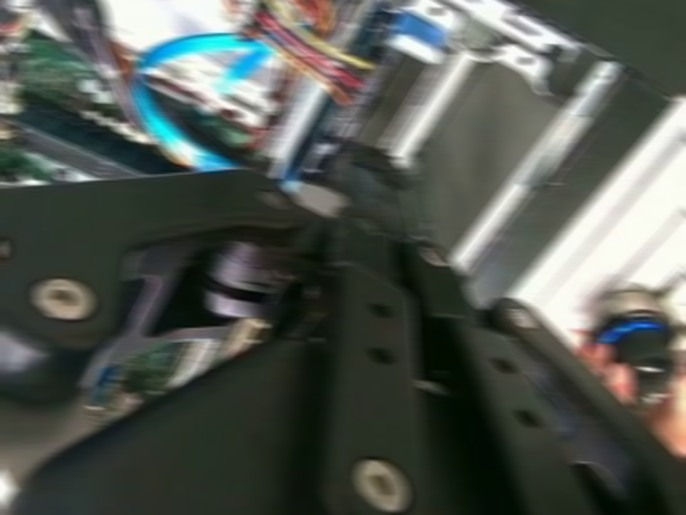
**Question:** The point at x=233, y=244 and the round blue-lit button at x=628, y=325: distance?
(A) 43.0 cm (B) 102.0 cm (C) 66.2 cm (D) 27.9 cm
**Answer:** (A)

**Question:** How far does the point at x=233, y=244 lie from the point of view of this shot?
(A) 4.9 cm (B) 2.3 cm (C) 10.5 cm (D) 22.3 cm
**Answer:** (C)

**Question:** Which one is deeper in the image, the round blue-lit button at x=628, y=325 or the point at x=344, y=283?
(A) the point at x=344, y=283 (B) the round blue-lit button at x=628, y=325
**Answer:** (B)

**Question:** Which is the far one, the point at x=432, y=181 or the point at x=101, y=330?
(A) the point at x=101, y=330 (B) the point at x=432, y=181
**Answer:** (B)

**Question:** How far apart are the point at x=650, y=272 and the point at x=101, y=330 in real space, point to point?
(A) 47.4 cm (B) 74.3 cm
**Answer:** (A)

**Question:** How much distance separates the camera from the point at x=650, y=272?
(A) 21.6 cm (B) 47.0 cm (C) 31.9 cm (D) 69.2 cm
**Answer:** (B)

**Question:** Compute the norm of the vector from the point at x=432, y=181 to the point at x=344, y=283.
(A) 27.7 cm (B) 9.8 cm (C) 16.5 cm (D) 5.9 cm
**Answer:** (A)

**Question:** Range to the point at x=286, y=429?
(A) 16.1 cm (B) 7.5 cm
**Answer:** (B)

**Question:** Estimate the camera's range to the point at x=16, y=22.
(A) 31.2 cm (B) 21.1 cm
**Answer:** (A)

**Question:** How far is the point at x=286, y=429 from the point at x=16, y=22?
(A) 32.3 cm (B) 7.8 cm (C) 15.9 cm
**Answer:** (A)

